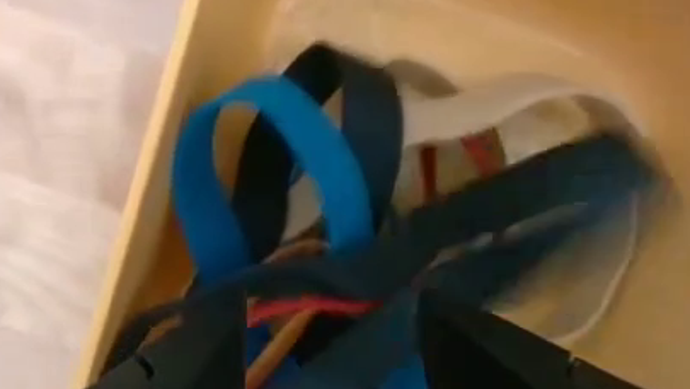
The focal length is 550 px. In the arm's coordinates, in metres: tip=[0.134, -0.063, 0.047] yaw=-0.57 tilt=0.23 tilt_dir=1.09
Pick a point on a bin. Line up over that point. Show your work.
Bin: pixel (646, 0)
Where the gripper would land: (324, 283)
Offset right in the picture: about 0.074 m
Offset up in the picture: about 0.065 m
Picture right, in the arm's axes = (cos(yaw), sin(yaw)) = (cos(-0.57), sin(-0.57)) = (0.842, -0.540)
Picture up, in the arm's axes = (-sin(yaw), cos(yaw)) = (0.540, 0.842)
Move = offset right * picture right + offset up * picture up = 0.074 * (0.842, -0.540) + 0.065 * (0.540, 0.842) = (0.097, 0.015) m
Target = tip + move = (0.134, -0.063) + (0.097, 0.015) = (0.231, -0.048) m
Length of the move = sqrt(0.097^2 + 0.015^2) = 0.098 m
Lined up before the move (within 0.02 m)? 0.098 >= 0.02, so no
